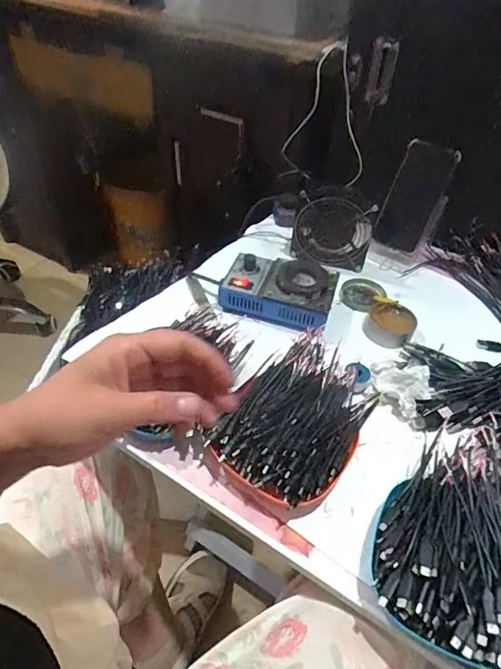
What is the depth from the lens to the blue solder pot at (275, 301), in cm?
63.2
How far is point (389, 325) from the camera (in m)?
0.611
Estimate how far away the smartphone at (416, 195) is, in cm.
72.8
